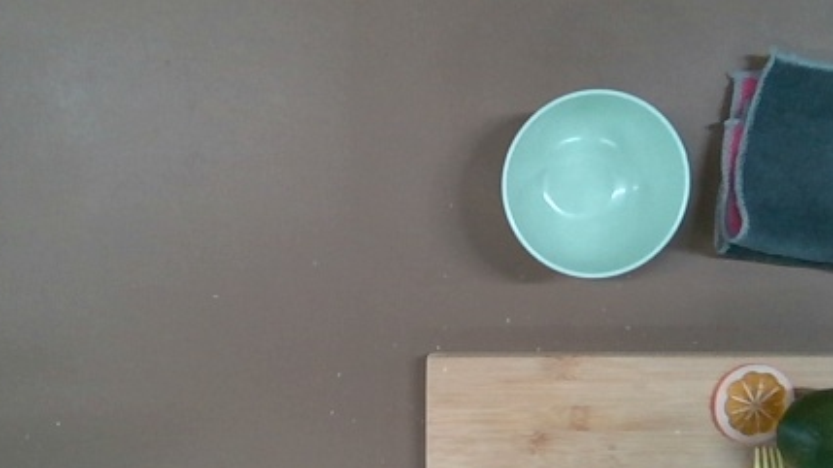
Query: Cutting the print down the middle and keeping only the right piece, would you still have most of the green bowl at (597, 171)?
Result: yes
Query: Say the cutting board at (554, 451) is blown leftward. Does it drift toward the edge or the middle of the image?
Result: the middle
